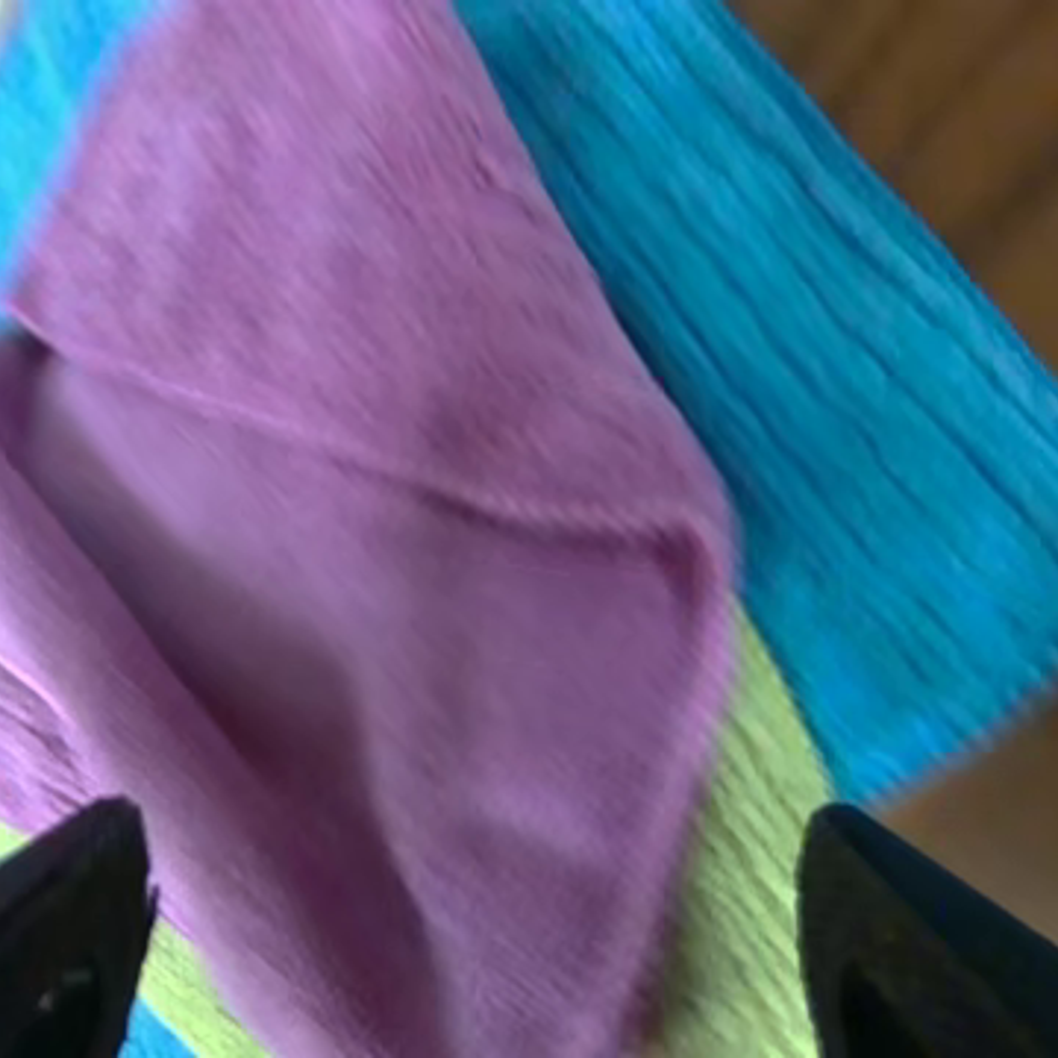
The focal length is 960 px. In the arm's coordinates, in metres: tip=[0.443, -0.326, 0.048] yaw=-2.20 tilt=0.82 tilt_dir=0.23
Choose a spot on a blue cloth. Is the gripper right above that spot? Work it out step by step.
Blue cloth: at (962, 542)
Going straight down, the gripper lands at: (667, 804)
Offset right in the picture ≈ 0.035 m
Offset up in the picture ≈ 0.034 m
Picture right, in the arm's axes = (cos(yaw), sin(yaw)) = (cos(-2.20), sin(-2.20)) = (-0.589, -0.808)
Picture up, in the arm's axes = (-sin(yaw), cos(yaw)) = (0.808, -0.589)
Move = offset right × picture right + offset up × picture up = 0.035 × (-0.589, -0.808) + 0.034 × (0.808, -0.589) = (0.007, -0.048) m
New position = tip + move = (0.443, -0.326) + (0.007, -0.048) = (0.450, -0.374) m
Length of the move = √(0.007² + (-0.048)²) = 0.049 m
Lined up (within 0.02 m)? 0.049 ≥ 0.02, so no
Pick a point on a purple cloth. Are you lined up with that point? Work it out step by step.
Purple cloth: at (310, 501)
Going straight down, the gripper lands at: (667, 804)
Offset right in the picture ≈ -0.058 m
Offset up in the picture ≈ 0.043 m
Picture right, in the arm's axes = (cos(yaw), sin(yaw)) = (cos(-2.20), sin(-2.20)) = (-0.589, -0.808)
Picture up, in the arm's axes = (-sin(yaw), cos(yaw)) = (0.808, -0.589)
Move = offset right × picture right + offset up × picture up = -0.058 × (-0.589, -0.808) + 0.043 × (0.808, -0.589) = (0.069, 0.022) m
New position = tip + move = (0.443, -0.326) + (0.069, 0.022) = (0.512, -0.304) m
Length of the move = √(0.069² + 0.022²) = 0.072 m
Lined up (within 0.02 m)? 0.072 ≥ 0.02, so no
